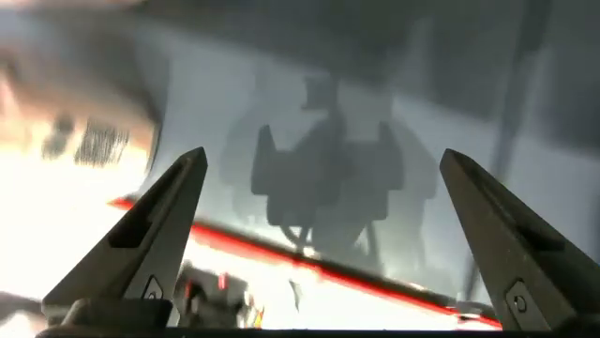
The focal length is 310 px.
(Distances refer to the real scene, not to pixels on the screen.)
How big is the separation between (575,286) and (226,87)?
0.739 ft

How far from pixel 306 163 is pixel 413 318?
13.7 centimetres

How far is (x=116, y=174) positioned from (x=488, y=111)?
26.7 centimetres

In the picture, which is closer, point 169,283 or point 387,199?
point 169,283

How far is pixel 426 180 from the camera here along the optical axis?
22.5 cm

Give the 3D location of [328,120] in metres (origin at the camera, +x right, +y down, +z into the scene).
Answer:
(0.022, -0.036, 0.232)

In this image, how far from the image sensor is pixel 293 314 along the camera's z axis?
0.228 metres

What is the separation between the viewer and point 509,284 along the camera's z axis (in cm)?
8.2

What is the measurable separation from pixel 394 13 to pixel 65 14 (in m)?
0.266

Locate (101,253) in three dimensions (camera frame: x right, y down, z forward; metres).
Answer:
(-0.048, 0.020, 0.074)

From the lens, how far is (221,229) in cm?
23.1

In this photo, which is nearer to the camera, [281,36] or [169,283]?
[169,283]

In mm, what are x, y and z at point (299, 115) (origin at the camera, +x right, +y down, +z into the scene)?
(0, -40, 233)

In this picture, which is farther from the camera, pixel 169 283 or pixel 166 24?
pixel 166 24

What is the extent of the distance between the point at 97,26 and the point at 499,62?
12.46 inches

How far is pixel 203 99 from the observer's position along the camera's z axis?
0.238m

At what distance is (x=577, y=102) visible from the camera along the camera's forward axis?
0.222 m

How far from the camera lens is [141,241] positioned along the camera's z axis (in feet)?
0.267

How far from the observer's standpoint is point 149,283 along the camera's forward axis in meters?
0.076

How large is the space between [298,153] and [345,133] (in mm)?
38

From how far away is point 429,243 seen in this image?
22.1cm
